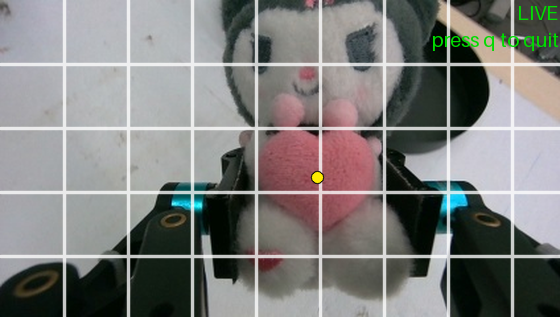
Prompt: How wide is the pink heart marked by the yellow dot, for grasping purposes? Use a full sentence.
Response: The real width of the pink heart marked by the yellow dot is roughly 30 millimetres.

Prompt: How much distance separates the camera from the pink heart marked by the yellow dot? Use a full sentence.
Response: Looking through the camera, the pink heart marked by the yellow dot is about 74 millimetres away.

